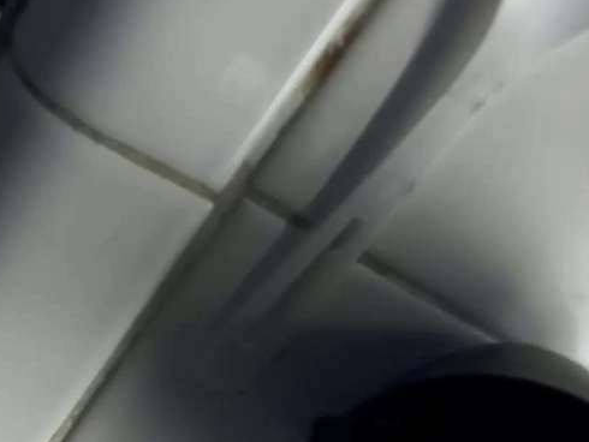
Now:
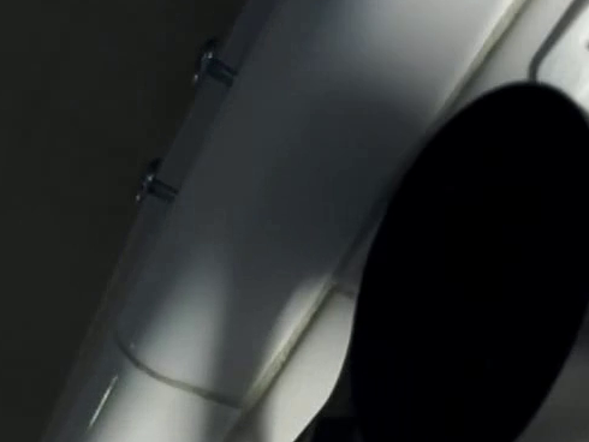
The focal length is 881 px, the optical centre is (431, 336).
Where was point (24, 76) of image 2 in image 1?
out of view
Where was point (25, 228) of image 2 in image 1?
out of view
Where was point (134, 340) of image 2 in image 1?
out of view
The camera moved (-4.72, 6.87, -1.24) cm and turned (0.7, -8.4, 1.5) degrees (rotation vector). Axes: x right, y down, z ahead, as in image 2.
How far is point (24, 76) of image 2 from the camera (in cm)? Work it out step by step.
Match in image 1: out of view, so can't triangulate
Depth ≈ 113.4 cm
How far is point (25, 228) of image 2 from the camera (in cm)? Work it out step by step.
Match in image 1: out of view, so can't triangulate
Depth ≈ 125.4 cm
